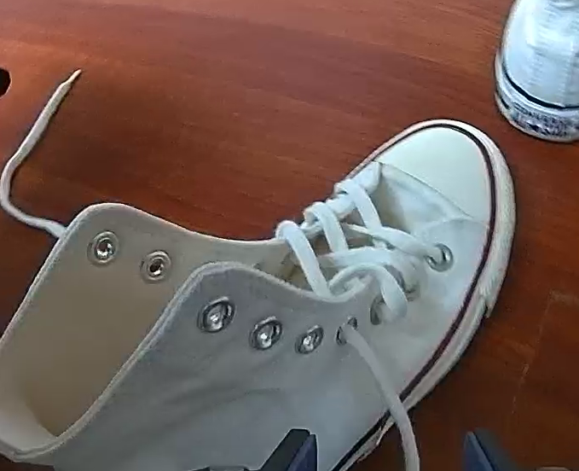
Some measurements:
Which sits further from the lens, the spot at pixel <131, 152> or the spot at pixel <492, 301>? the spot at pixel <131, 152>
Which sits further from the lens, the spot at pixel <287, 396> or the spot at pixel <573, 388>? the spot at pixel <573, 388>
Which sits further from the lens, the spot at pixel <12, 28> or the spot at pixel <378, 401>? the spot at pixel <12, 28>
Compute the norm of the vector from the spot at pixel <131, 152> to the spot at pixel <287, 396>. 23.3 centimetres
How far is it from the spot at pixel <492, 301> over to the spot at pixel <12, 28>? 46.7 centimetres
